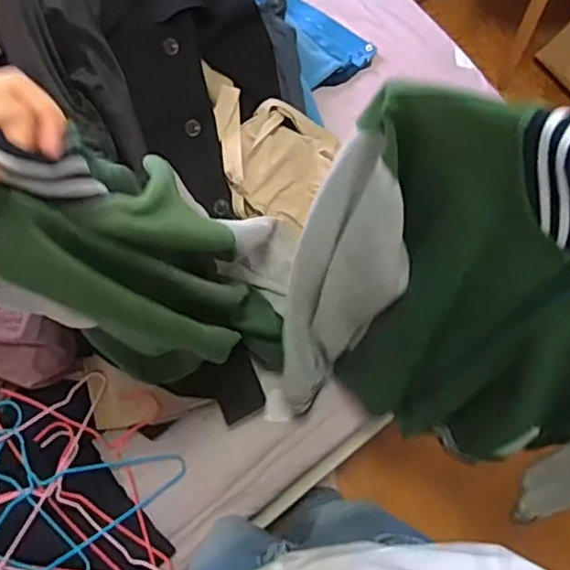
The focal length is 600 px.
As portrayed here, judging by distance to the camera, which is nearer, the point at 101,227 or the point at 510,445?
the point at 101,227

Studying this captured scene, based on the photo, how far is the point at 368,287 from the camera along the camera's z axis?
2.129 ft

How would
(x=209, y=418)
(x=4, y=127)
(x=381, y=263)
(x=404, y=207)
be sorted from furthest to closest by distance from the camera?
(x=209, y=418), (x=381, y=263), (x=404, y=207), (x=4, y=127)

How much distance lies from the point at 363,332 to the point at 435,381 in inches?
4.50

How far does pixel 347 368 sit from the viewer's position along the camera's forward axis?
37.11 inches

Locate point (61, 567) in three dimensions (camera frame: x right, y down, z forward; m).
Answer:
(-0.345, 0.436, 0.952)

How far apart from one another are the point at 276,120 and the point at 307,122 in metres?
0.07

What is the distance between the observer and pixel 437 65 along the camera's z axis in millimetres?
1179

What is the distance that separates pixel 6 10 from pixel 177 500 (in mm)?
801

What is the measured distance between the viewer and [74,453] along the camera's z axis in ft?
3.27

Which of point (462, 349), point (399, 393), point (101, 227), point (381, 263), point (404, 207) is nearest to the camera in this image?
point (101, 227)

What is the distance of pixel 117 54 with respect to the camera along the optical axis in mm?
918

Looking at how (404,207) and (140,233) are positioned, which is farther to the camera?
(404,207)

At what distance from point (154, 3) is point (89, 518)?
0.82 metres

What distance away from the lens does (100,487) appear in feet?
3.25

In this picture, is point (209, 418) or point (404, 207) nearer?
point (404, 207)

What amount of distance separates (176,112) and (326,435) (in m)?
0.59

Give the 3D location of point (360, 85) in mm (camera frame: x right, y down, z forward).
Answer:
(152, -403, 1200)

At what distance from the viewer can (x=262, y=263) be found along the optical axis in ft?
3.29

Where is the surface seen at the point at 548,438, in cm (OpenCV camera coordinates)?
(36.7, 21.3, 84.2)

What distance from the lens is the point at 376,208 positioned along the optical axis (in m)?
0.53

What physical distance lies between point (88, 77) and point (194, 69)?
6.62 inches

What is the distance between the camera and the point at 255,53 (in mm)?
1039
